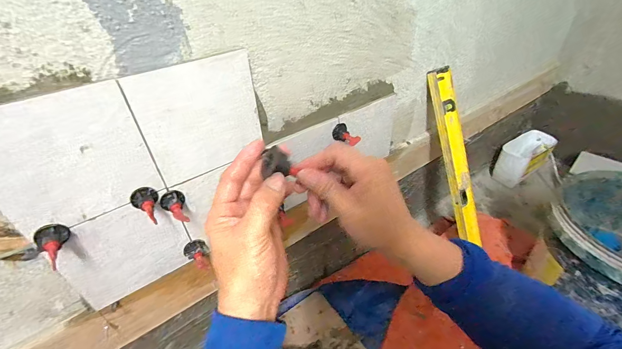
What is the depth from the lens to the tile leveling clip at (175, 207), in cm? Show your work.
Opposite edges: (176, 190), (176, 219)
Real size across the line of sight ≈ 3.9 cm
Size in pixels = 219 − 190 = 29 px
Focal length ≈ 300 px
Depth = focal length × real size ÷ size in pixels = 300 × 3.9 ÷ 29 = 40.3 cm
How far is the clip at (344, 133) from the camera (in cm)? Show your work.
Opposite edges: (334, 126), (355, 145)
Real size across the line of sight ≈ 5.0 cm
Size in pixels = √((355 − 334)² + (145 − 126)²) = 28 px
Depth = focal length × real size ÷ size in pixels = 300 × 5.0 ÷ 28 = 53.6 cm
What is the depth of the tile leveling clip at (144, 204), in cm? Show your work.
Opposite edges: (153, 188), (153, 223)
Real size across the line of sight ≈ 4.3 cm
Size in pixels = 223 − 188 = 35 px
Depth = focal length × real size ÷ size in pixels = 300 × 4.3 ÷ 35 = 36.9 cm
